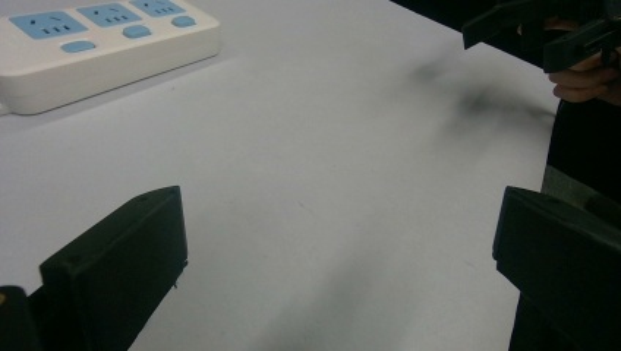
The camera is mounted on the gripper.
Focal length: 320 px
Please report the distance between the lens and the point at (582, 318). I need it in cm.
6.3cm.
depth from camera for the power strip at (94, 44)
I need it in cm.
21.4cm.
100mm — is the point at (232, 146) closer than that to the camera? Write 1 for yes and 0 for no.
0
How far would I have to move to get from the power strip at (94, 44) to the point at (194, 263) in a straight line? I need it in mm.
169mm.
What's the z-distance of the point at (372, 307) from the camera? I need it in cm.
16.6cm.
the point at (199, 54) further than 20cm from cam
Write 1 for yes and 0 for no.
1
